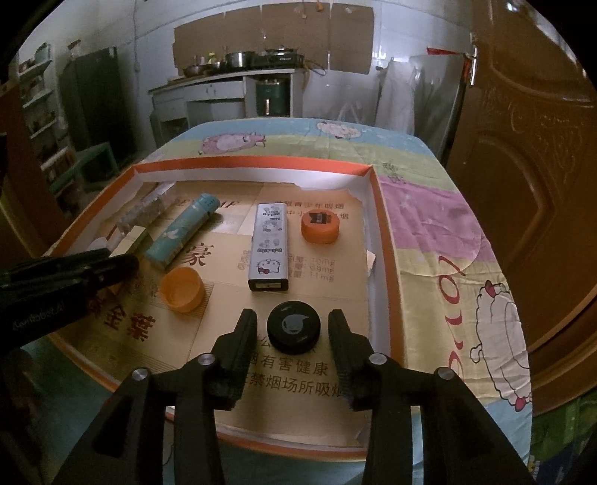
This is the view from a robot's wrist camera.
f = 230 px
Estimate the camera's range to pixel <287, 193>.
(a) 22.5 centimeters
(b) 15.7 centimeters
(a)
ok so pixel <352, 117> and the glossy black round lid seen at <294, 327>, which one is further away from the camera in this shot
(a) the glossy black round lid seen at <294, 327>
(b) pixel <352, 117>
(b)
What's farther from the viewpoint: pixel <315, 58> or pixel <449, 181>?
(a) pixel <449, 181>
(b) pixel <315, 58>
(b)
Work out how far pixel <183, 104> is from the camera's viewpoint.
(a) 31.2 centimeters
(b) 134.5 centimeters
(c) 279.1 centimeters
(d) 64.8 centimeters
(b)
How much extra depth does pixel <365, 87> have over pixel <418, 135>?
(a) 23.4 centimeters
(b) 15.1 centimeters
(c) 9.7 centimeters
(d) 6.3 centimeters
(a)
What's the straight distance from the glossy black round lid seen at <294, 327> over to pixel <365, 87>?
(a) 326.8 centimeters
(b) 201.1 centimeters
(b)
